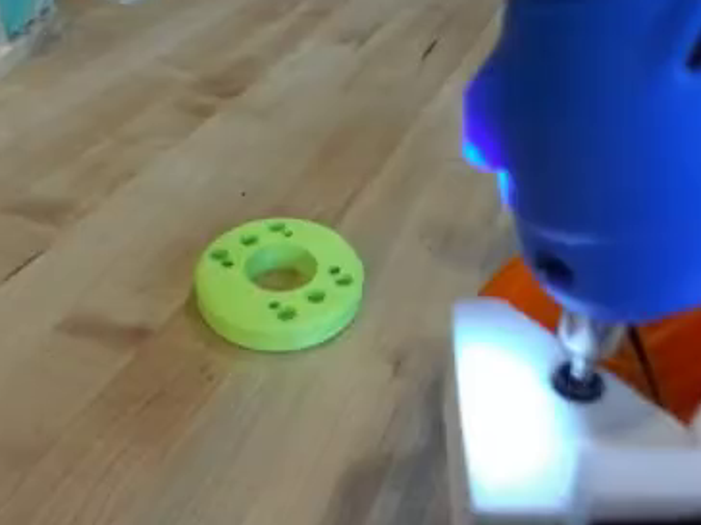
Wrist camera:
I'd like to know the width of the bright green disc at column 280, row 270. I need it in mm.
86 mm
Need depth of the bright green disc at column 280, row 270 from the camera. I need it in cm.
39.6 cm
